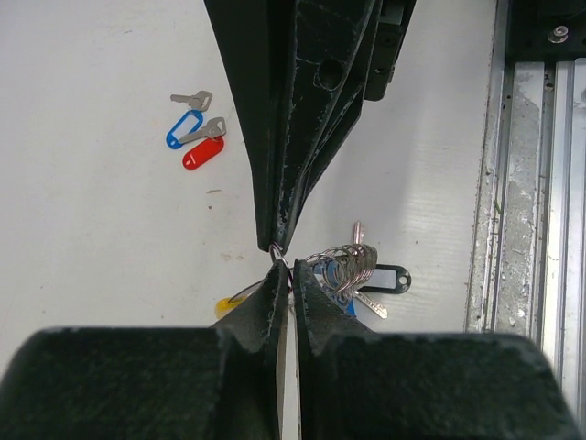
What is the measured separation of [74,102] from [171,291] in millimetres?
286

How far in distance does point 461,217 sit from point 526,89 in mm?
126

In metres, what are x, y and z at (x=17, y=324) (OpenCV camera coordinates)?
(-0.292, 0.107, 0.376)

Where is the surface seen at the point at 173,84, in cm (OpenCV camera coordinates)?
(-13.5, -15.6, 40.2)

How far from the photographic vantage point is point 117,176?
0.390 metres

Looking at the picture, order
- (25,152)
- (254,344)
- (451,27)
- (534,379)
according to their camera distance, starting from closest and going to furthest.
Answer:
(534,379), (254,344), (451,27), (25,152)

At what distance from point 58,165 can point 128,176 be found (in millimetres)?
108

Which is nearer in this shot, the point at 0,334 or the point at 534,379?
the point at 534,379

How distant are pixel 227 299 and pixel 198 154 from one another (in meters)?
0.150

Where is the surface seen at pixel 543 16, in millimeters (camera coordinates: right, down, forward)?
(208, -171, 295)

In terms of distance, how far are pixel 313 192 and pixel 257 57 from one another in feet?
0.706

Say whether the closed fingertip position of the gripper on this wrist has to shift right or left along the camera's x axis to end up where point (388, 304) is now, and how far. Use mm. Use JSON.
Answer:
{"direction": "right", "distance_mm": 74}

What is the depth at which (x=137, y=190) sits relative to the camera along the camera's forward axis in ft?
1.237

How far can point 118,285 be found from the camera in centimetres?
35.3

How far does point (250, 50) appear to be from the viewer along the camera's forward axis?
0.107 metres

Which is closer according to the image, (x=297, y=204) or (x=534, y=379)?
(x=534, y=379)

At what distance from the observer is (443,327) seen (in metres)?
0.264

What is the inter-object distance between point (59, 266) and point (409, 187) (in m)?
0.364

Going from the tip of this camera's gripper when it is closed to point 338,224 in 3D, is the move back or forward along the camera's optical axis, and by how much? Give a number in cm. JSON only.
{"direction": "forward", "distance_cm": 15.7}

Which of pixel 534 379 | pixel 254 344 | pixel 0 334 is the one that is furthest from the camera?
pixel 0 334

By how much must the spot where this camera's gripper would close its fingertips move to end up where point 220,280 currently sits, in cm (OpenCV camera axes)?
(-6.6, 3.4, 17.4)

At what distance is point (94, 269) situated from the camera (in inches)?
14.41

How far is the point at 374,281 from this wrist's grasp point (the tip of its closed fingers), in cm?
15.2

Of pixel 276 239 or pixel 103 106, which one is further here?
pixel 103 106

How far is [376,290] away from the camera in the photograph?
28.2 centimetres

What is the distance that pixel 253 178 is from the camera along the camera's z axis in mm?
137

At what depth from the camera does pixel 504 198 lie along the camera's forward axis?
0.279m
